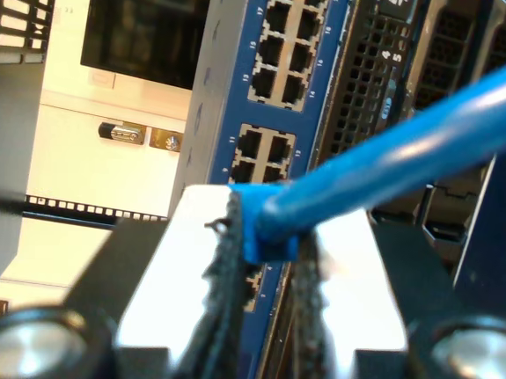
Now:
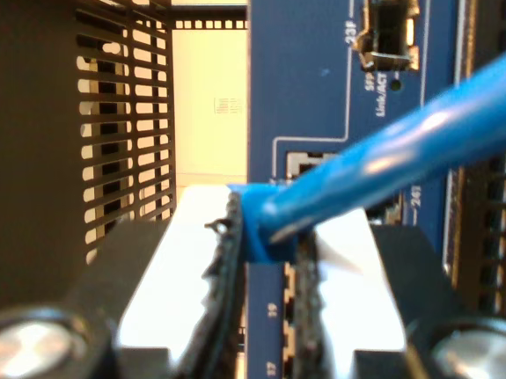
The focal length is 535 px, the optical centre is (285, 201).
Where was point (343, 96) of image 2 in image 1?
out of view
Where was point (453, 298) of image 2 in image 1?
on the gripper
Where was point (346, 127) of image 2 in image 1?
out of view
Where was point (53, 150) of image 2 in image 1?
out of view
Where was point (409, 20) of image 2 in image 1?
out of view
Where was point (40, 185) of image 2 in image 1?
out of view
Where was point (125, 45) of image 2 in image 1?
out of view
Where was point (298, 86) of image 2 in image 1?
out of view
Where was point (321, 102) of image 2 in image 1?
out of view
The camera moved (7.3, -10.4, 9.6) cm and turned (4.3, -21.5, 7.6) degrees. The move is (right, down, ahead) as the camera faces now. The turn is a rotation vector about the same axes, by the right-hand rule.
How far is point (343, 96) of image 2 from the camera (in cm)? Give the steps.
Match in image 1: out of view, so can't triangulate
Depth by eye ≈ 12.0 cm
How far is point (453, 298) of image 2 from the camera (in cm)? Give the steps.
Match in image 1: it moves with the camera, so can't triangulate
Depth by eye ≈ 7.5 cm
